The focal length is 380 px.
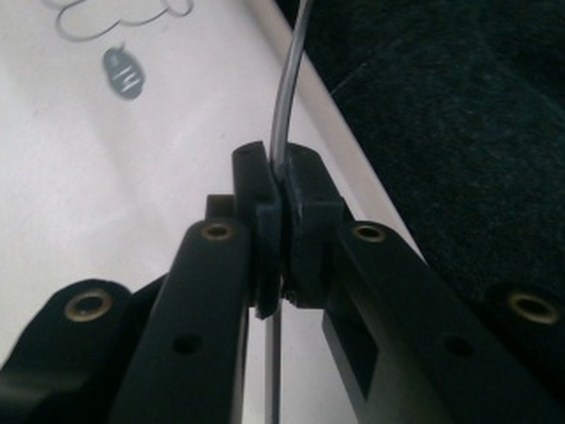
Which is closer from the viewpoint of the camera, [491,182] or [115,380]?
[115,380]

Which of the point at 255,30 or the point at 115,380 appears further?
the point at 255,30

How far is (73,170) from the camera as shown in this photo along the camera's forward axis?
180 millimetres

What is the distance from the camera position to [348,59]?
7.93 inches

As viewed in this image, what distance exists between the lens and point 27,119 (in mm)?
183

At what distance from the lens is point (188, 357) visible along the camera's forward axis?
50mm

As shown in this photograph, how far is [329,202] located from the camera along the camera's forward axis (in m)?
0.086

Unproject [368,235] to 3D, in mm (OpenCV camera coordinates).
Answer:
(18, 5, 84)

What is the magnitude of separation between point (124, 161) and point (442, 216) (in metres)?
0.163

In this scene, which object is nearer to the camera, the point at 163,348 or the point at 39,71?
the point at 163,348

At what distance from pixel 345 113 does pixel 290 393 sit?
0.139m

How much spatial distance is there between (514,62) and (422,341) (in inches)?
7.46

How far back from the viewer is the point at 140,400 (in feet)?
0.144

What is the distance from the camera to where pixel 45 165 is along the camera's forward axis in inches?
7.06

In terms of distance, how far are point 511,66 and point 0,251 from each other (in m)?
0.258

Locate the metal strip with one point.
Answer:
(286, 106)

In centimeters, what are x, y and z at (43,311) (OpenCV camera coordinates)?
(-3.9, 1.6, 5.8)

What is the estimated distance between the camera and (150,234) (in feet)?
0.583
